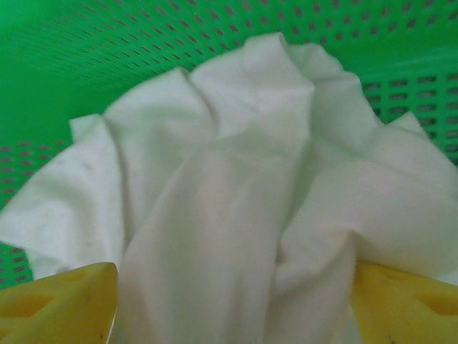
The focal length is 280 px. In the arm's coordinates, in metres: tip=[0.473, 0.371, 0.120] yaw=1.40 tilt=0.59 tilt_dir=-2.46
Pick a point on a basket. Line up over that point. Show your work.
Basket: pixel (413, 59)
Where the gripper would land: (233, 275)
Offset right in the image ≈ 0.058 m
Offset up in the image ≈ 0.087 m
Image right, in the arm's axes = (cos(yaw), sin(yaw)) = (cos(1.40), sin(1.40)) = (0.170, 0.985)
Image up, in the arm's axes = (-sin(yaw), cos(yaw)) = (-0.985, 0.170)
Move = offset right * image right + offset up * image up = 0.058 * (0.170, 0.985) + 0.087 * (-0.985, 0.170) = (-0.076, 0.072) m
Goal = tip + move = (0.473, 0.371) + (-0.076, 0.072) = (0.397, 0.443) m
Length of the move = sqrt((-0.076)^2 + 0.072^2) = 0.105 m
Lined up already (within 0.02 m)? 0.105 >= 0.02, so no
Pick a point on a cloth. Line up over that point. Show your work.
Cloth: pixel (215, 250)
Where the gripper would land: (233, 275)
Offset right in the image ≈ -0.003 m
Offset up in the image ≈ 0.011 m
Image right, in the arm's axes = (cos(yaw), sin(yaw)) = (cos(1.40), sin(1.40)) = (0.170, 0.985)
Image up, in the arm's axes = (-sin(yaw), cos(yaw)) = (-0.985, 0.170)
Move = offset right * image right + offset up * image up = -0.003 * (0.170, 0.985) + 0.011 * (-0.985, 0.170) = (-0.011, -0.001) m
Goal = tip + move = (0.473, 0.371) + (-0.011, -0.001) = (0.462, 0.370) m
Length of the move = sqrt((-0.011)^2 + (-0.001)^2) = 0.011 m
Lined up already (within 0.02 m)? 0.011 < 0.02, so yes
